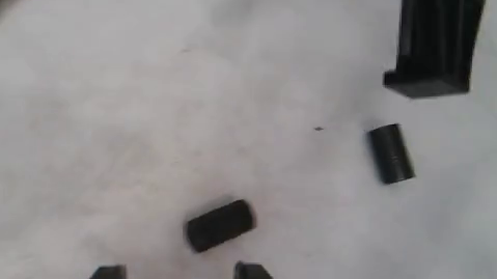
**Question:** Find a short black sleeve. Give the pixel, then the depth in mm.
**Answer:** (219,225), 270 millimeters

